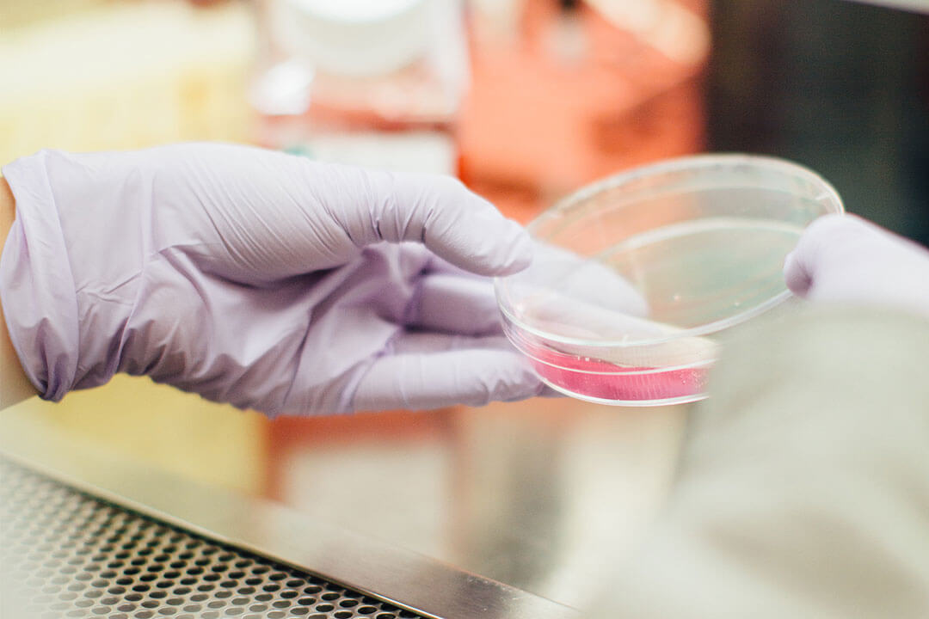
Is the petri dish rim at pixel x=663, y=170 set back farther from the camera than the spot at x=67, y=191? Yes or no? Yes.
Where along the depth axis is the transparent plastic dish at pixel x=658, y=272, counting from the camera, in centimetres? 34.0 cm.
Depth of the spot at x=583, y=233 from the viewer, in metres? 0.344 m.
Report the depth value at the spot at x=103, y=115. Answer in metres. 0.455 m.
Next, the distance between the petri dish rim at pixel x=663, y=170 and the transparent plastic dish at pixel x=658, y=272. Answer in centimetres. 3.1 cm.
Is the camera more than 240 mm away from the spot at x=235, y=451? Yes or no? Yes.
